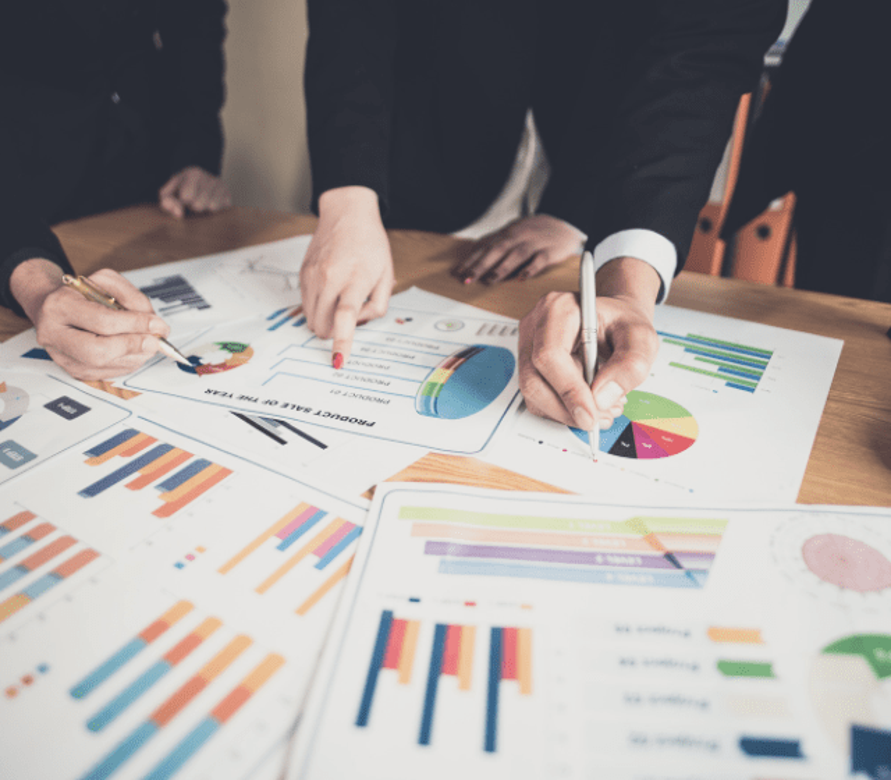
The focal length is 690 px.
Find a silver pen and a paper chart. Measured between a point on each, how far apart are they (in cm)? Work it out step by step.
Silver pen: at (590, 339), depth ≈ 41.0 cm
Paper chart: at (369, 389), depth ≈ 45.7 cm
Difference in the image plane ≈ 14.0 cm
Depth difference = 45.7 - 41.0 = 4.7 cm
Straight-line distance = sqrt(difference in the image plane^2 + depth difference^2) = sqrt(14.0^2 + 4.7^2) = 14.8 cm
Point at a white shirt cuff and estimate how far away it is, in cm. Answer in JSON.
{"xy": [641, 251], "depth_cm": 51.2}
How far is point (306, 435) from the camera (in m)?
0.41
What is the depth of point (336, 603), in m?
0.31
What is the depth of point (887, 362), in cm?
49.4
